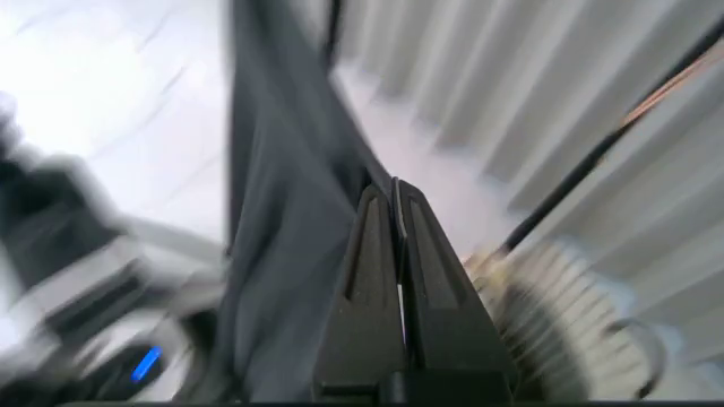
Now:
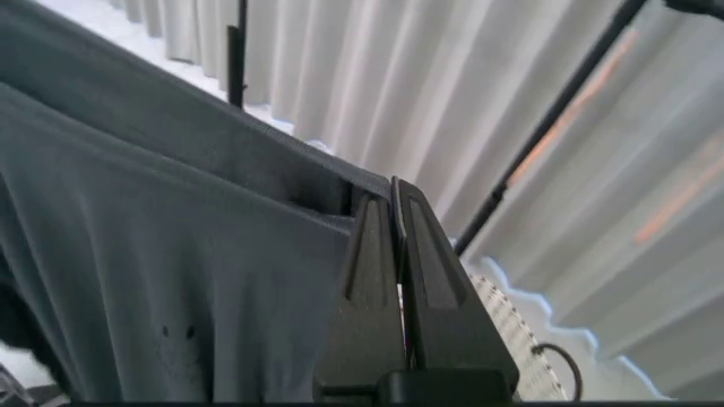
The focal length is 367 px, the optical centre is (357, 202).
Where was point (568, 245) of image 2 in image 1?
[665, 232]
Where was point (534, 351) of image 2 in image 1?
[611, 328]
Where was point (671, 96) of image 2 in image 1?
out of view
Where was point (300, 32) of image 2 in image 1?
out of view
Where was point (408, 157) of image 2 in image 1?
[494, 121]
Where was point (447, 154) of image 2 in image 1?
[538, 120]
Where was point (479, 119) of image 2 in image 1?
[582, 83]
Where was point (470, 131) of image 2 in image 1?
[568, 96]
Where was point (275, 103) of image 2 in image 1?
[362, 56]
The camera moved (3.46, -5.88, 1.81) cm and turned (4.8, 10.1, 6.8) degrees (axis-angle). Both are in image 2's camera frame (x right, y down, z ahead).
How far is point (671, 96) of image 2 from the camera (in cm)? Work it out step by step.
Match in image 1: out of view, so can't triangulate
Estimated depth ~ 94.1 cm
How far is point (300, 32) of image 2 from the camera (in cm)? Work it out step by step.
Match in image 1: out of view, so can't triangulate
Estimated depth ~ 159.6 cm
